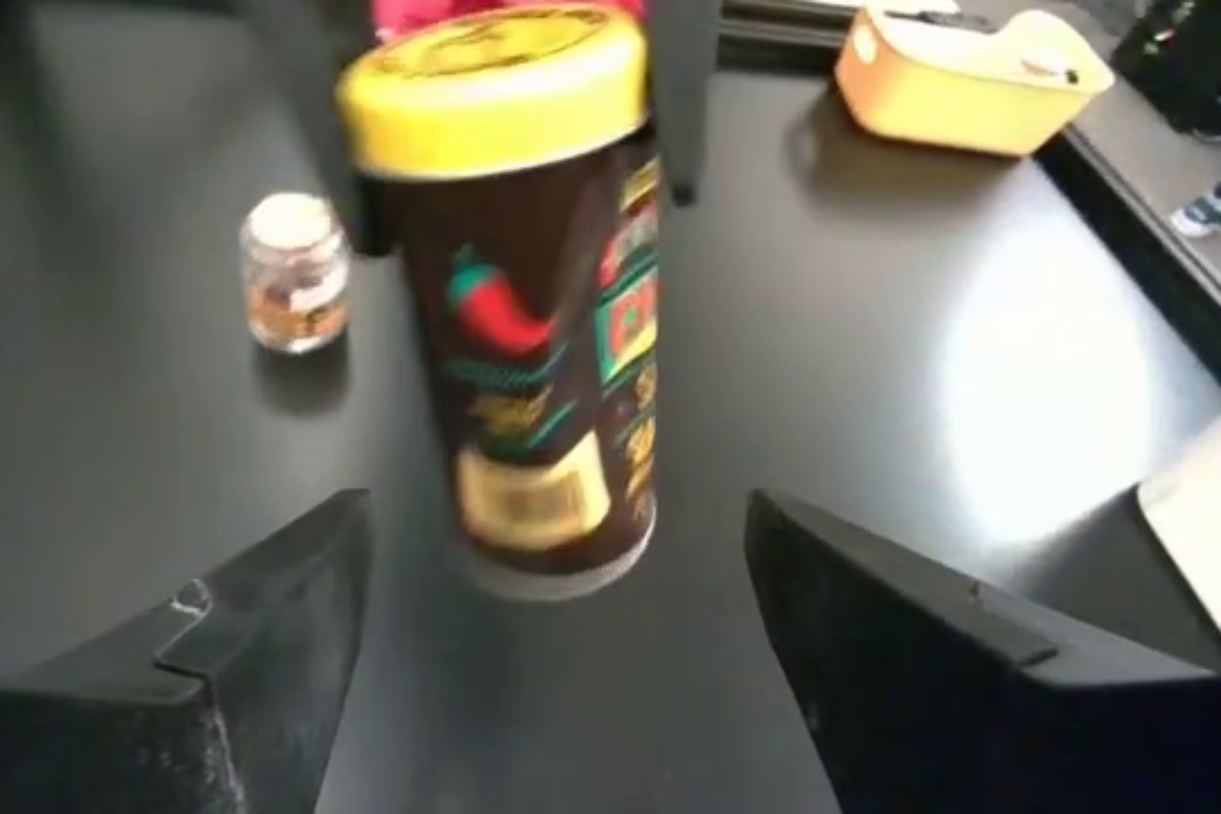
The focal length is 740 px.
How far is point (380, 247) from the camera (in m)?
0.124
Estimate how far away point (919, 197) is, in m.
0.468
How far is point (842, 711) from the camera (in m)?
0.082
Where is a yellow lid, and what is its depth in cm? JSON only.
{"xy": [503, 91], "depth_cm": 9.8}
